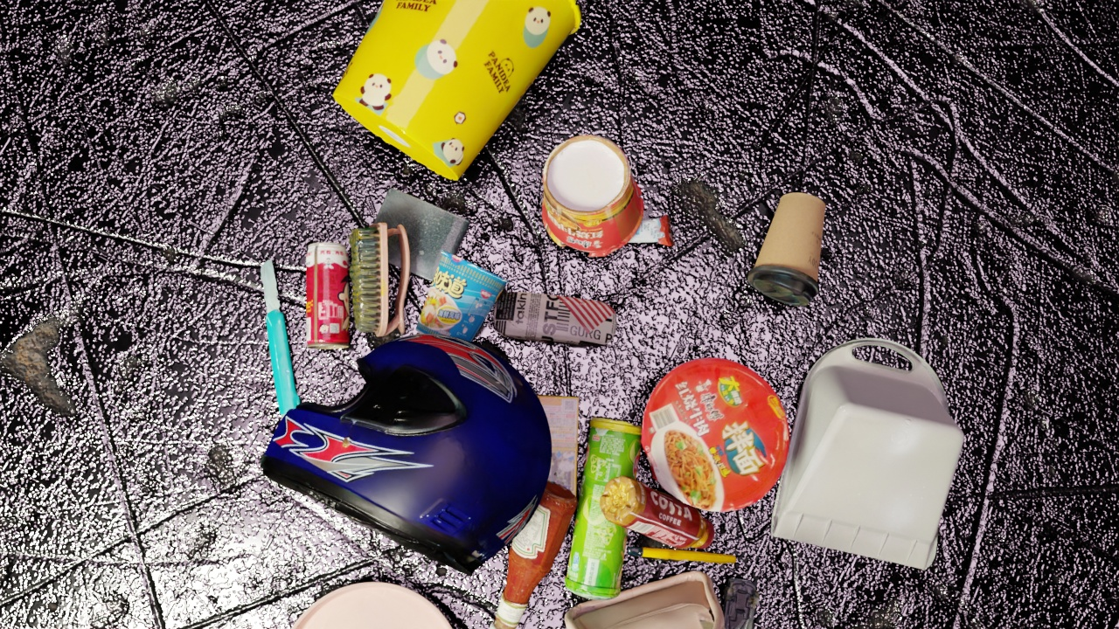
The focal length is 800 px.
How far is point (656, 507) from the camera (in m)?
0.958
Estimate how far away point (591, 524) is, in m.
0.978
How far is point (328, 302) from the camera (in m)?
1.006
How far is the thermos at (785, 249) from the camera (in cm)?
106.7
